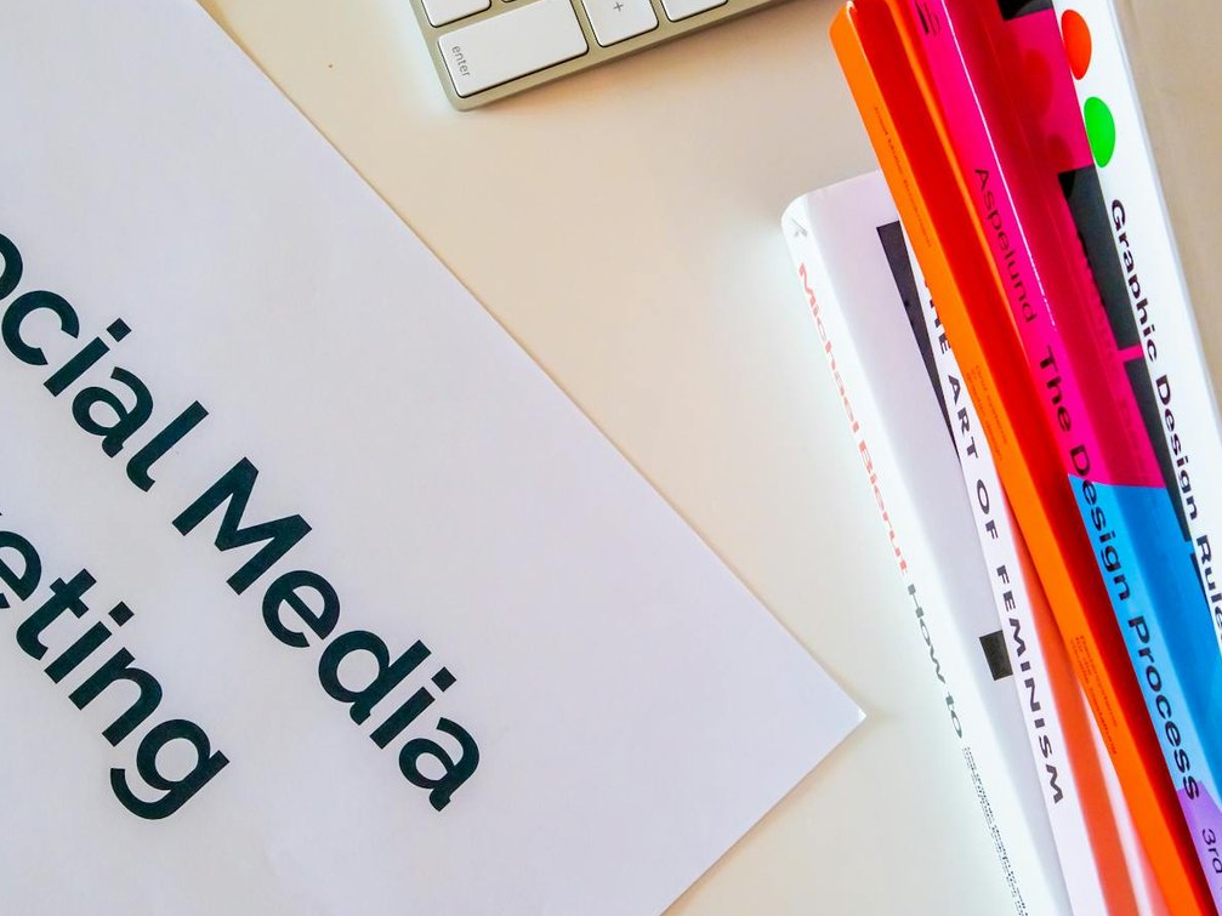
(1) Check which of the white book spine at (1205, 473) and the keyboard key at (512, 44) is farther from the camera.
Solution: the keyboard key
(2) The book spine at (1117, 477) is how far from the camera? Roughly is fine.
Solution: 345 mm
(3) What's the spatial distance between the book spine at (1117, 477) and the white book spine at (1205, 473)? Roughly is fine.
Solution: 26 mm
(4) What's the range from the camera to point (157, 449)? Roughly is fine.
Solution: 384 mm
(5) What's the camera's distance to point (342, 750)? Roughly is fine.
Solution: 382 mm
